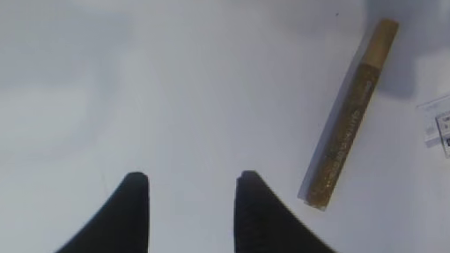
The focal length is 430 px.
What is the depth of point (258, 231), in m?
0.089
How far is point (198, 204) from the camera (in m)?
0.283
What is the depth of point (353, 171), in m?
0.292
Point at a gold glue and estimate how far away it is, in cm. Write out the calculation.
Position in the image: (350, 112)
Endpoints: (313, 207), (390, 20)
Size in pixels = sqrt((390 - 313)^2 + (207 - 20)^2) = 202 px
True size: about 13.0 cm
Distance from the camera = focal length * true size / size in pixels = 430 * 13.0 / 202 = 27.7 cm
